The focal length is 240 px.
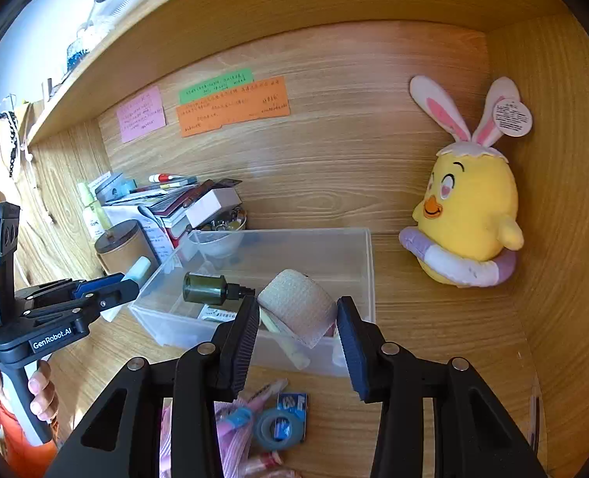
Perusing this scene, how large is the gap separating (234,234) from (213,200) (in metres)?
0.075

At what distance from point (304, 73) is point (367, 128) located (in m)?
0.122

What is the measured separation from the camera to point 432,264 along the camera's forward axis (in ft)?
0.721

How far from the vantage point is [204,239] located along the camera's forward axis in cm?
35.2

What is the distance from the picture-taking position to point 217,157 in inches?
15.53

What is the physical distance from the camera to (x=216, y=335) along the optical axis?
0.088 m

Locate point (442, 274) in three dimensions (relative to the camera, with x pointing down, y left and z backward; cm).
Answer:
(3.5, -15.2, -21.2)

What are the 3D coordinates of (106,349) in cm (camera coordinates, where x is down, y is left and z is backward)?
(16.6, 28.8, -25.2)

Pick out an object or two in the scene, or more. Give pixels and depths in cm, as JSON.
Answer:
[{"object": "yellow chick plush", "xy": [468, 227], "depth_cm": 19.9}, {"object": "dark green bottle", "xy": [207, 288], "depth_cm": 28.7}, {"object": "beige bandage roll", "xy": [297, 305], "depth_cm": 10.7}]

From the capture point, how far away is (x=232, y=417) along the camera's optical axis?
0.148m

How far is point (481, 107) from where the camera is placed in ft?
0.756

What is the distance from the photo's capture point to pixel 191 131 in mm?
373

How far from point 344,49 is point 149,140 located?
0.397 m

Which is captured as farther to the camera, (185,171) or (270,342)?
(185,171)

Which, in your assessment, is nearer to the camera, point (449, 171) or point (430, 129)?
point (449, 171)

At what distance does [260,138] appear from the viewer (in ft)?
1.179

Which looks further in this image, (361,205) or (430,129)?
(361,205)

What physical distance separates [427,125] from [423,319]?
0.266 m
